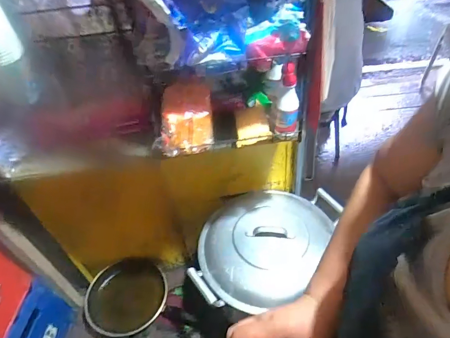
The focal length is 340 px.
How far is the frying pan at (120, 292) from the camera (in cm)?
120.2
